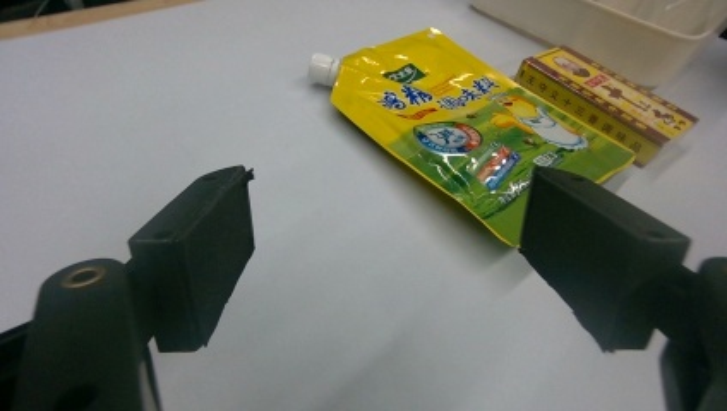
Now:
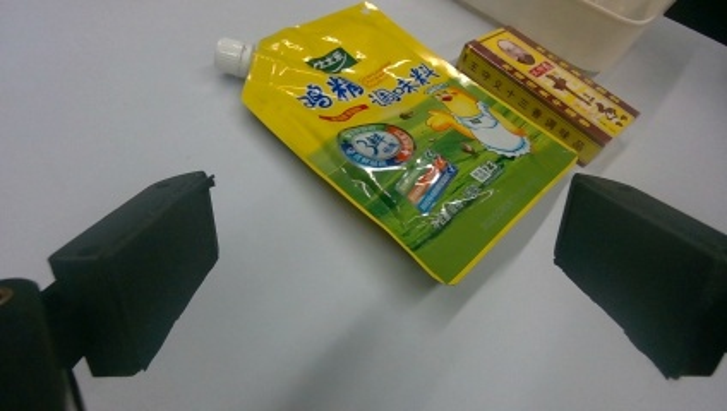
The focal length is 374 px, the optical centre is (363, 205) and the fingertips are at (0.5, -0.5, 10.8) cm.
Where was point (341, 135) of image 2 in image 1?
[416, 129]
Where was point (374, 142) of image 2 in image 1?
[445, 135]
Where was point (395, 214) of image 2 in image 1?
[466, 191]
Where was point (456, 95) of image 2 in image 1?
[516, 101]
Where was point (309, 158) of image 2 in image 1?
[389, 146]
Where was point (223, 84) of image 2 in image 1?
[314, 91]
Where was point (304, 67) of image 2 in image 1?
[381, 78]
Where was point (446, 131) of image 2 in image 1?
[509, 127]
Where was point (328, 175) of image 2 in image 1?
[406, 159]
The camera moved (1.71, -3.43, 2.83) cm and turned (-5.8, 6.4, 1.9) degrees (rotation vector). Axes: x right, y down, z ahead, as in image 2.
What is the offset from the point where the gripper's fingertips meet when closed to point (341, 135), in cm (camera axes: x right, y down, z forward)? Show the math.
In image 1: (416, 129)
Lens distortion: small
With the camera's turn undone = (416, 129) rotated by (5.8, -6.4, -1.9) degrees = (371, 88)
Parallax in y = 88 - 135 = -47 px
Pixels from centre = 88 - 205 = -117 px
Depth = (focal length · move down - pixels from centre · move ahead) / parallax = (374 · (-3.43) - (-117) · 2.83) / (-47) = (-1282.82 - (-331.11)) / (-47) = -951.71 / (-47) = 20.2 cm
Right of the camera = (x - centre x) · depth / focal length = (341 - 363) · 20.2 / 374 = -1.2 cm
Down from the camera = (y - centre y) · depth / focal length = (135 - 205) · 20.2 / 374 = -3.8 cm
From the fingertips = (right, down, depth) - fingertips = (-1.2, -3.8, 20.2) - (0.5, -0.5, 10.8) = (-1.7, -3.3, 9.4) cm
Is that point where the fingertips would close? no
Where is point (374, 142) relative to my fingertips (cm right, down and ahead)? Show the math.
In image 1: (445, 135)
Lens distortion: small
With the camera's turn undone = (445, 135) rotated by (5.8, -6.4, -1.9) degrees = (401, 94)
Parallax in y = 94 - 142 = -48 px
Pixels from centre = 94 - 205 = -111 px
Depth = (focal length · move down - pixels from centre · move ahead) / parallax = (374 · (-3.43) - (-111) · 2.83) / (-48) = (-1282.82 - (-314.13)) / (-48) = -968.69 / (-48) = 20.2 cm
Right of the camera = (x - centre x) · depth / focal length = (374 - 363) · 20.2 / 374 = 0.6 cm
Down from the camera = (y - centre y) · depth / focal length = (142 - 205) · 20.2 / 374 = -3.4 cm
From the fingertips = (right, down, depth) - fingertips = (0.6, -3.4, 20.2) - (0.5, -0.5, 10.8) = (0.1, -2.9, 9.4) cm
Is that point where the fingertips would close? no
